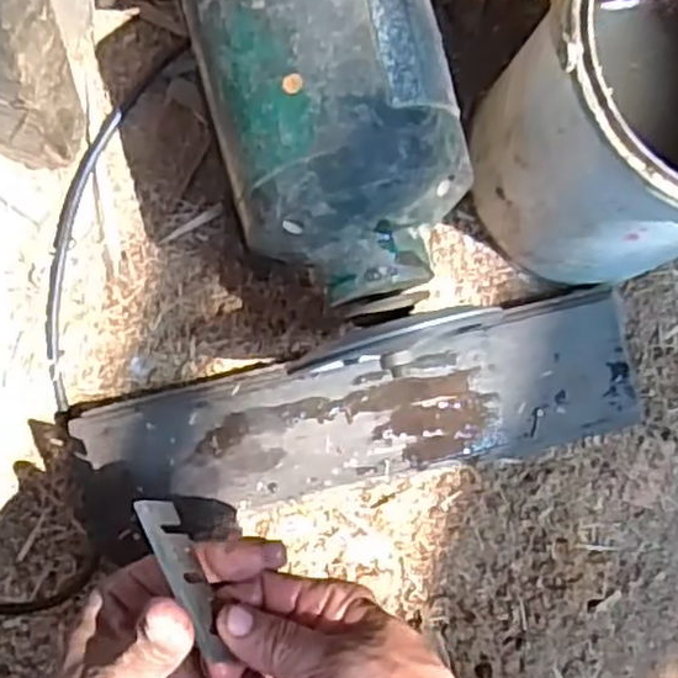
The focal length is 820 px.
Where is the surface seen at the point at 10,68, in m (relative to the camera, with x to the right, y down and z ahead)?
(-0.184, -0.148, 0.479)

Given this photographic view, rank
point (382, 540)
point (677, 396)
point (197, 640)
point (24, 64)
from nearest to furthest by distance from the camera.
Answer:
1. point (197, 640)
2. point (24, 64)
3. point (382, 540)
4. point (677, 396)

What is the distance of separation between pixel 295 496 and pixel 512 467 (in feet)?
0.52

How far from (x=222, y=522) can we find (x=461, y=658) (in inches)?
7.39

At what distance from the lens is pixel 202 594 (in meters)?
0.36

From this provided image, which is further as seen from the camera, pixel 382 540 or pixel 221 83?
pixel 382 540

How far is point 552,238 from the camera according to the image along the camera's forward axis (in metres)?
0.55

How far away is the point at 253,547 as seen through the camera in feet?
1.23

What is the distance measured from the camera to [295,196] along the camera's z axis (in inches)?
16.54

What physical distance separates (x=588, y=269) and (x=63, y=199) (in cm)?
36.1

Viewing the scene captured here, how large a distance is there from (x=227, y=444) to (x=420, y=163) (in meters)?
0.22

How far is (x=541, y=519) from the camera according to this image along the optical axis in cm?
57.2

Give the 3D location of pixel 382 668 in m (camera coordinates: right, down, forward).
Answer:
(0.019, 0.140, 0.334)

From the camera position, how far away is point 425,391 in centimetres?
55.4

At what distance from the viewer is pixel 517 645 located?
559 millimetres

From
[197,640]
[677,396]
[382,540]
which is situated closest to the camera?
[197,640]

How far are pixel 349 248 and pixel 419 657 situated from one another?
21.2 centimetres

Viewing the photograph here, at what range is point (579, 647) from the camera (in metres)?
0.57

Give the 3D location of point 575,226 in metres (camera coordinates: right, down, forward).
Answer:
(0.143, -0.066, 0.521)

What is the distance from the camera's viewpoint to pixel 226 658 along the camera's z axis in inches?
13.57

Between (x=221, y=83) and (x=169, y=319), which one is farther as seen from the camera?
(x=169, y=319)

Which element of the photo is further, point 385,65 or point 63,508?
point 63,508

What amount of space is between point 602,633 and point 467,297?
25.9cm
